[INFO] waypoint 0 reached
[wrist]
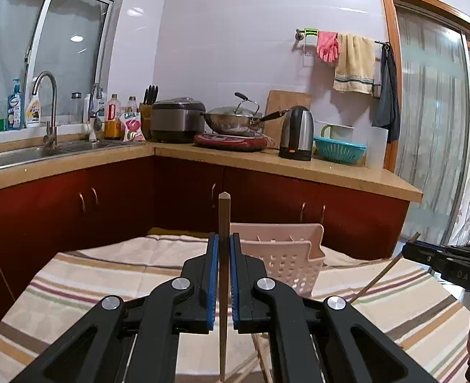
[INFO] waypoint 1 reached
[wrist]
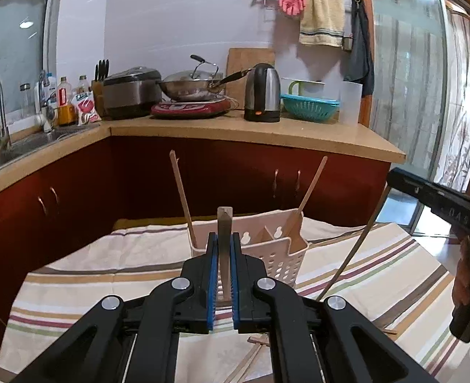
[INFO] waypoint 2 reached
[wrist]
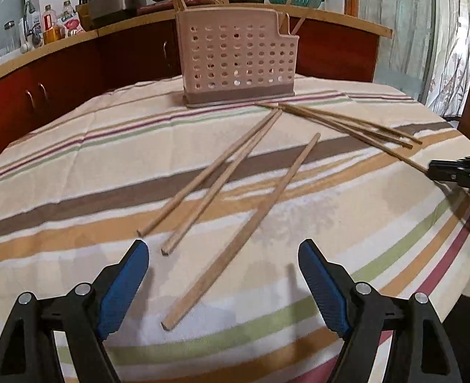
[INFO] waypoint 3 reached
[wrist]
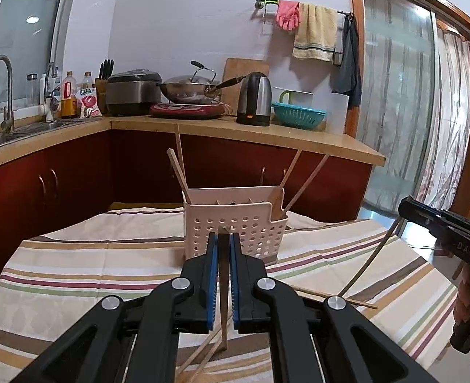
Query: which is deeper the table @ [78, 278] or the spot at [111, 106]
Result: spot at [111, 106]
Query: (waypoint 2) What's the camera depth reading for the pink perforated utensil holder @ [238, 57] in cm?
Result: 27.4
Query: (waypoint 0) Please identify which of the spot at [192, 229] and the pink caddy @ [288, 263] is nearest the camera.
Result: pink caddy @ [288, 263]
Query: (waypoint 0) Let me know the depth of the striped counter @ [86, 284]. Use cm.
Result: 34.7
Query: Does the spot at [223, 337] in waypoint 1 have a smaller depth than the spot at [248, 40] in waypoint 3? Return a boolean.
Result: true
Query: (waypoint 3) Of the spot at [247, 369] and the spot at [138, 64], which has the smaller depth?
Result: spot at [247, 369]
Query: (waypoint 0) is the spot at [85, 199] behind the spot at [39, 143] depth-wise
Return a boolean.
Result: false
